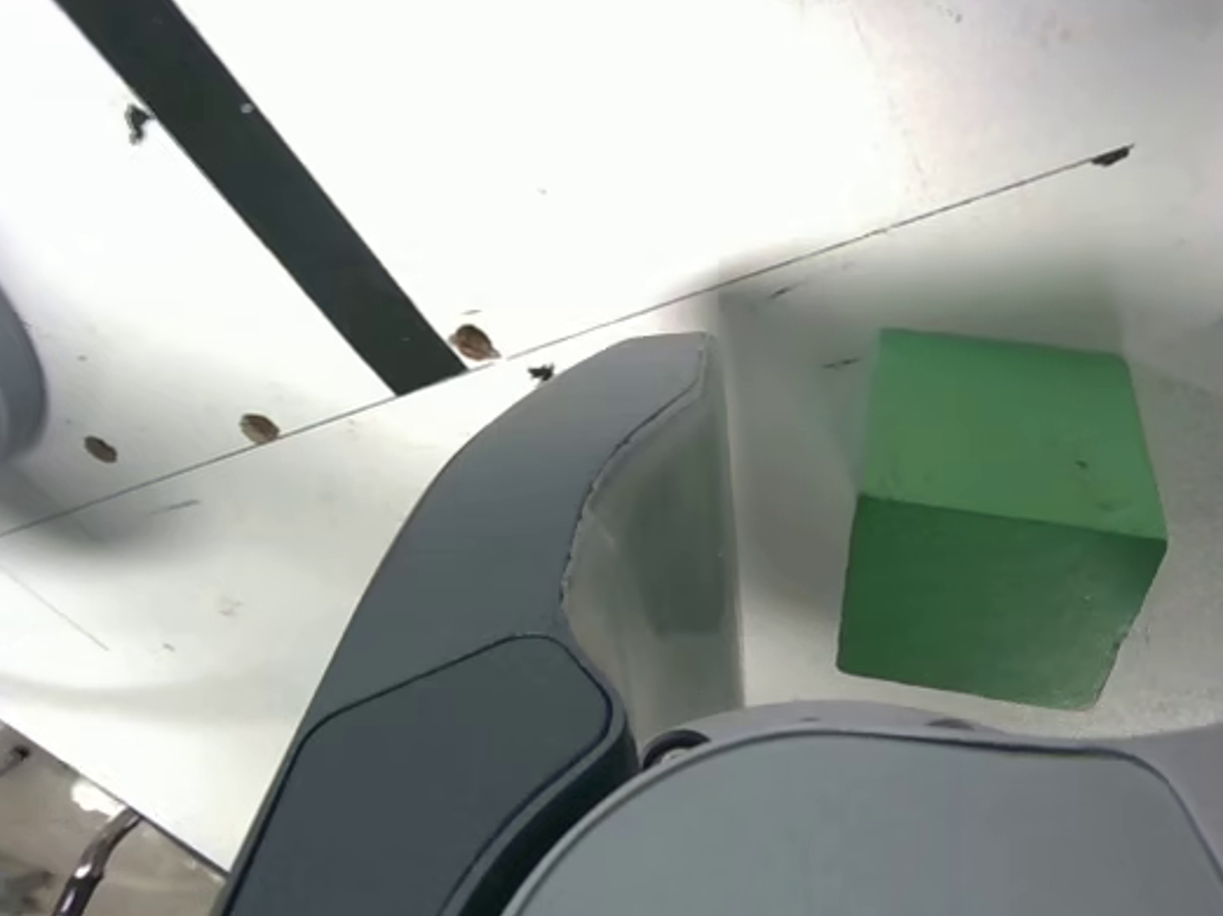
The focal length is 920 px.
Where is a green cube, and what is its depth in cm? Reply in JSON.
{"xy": [1008, 543], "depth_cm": 11.1}
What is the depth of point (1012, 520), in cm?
11.0
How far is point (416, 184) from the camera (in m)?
0.15
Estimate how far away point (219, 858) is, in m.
0.40
